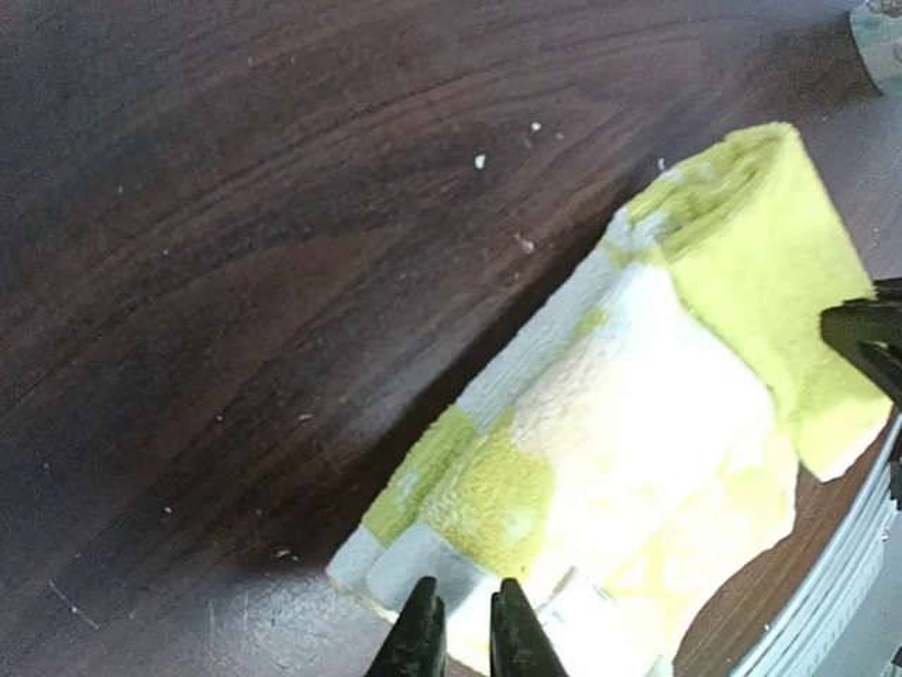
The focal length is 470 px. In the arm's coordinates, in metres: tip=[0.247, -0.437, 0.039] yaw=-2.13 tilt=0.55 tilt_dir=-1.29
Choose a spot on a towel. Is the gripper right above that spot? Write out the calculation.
Towel: at (612, 468)
Going straight down, the gripper lands at: (462, 591)
Error right in the picture ~ 0.043 m
Error up in the picture ~ 0.022 m
Picture right, in the arm's axes = (cos(yaw), sin(yaw)) = (cos(-2.13), sin(-2.13)) = (-0.531, -0.848)
Picture up, in the arm's axes = (-sin(yaw), cos(yaw)) = (0.848, -0.531)
Move = error right * picture right + error up * picture up = 0.043 * (-0.531, -0.848) + 0.022 * (0.848, -0.531) = (-0.004, -0.048) m
New position = tip + move = (0.247, -0.437) + (-0.004, -0.048) = (0.243, -0.485) m
Distance to move = sqrt((-0.004)**2 + (-0.048)**2) = 0.048 m
Lined up (within 0.02 m)? 0.048 >= 0.02, so no
